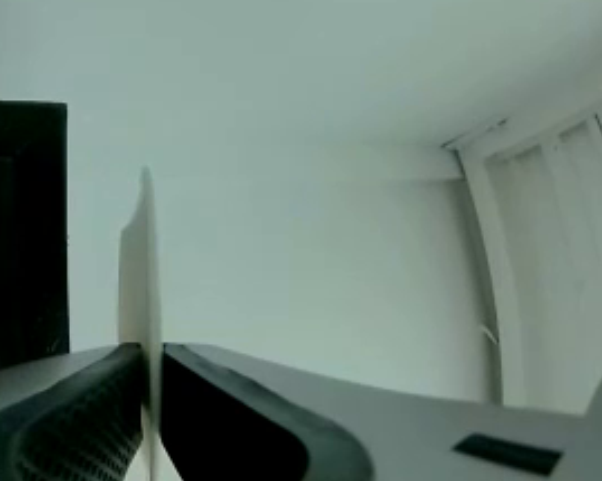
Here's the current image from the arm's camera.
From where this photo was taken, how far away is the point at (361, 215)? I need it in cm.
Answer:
Roughly 131.5 centimeters from the viewpoint.
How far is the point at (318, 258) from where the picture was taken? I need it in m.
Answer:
It's roughly 1.185 meters from the lens.
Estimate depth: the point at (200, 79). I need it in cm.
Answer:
The point at (200, 79) sits about 69.3 centimeters away.
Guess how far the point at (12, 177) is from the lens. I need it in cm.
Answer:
I'd estimate 9.0 centimeters.
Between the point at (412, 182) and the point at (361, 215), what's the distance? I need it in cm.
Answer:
Estimated: 35.3 centimeters.
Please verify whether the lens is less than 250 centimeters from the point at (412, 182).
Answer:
Yes
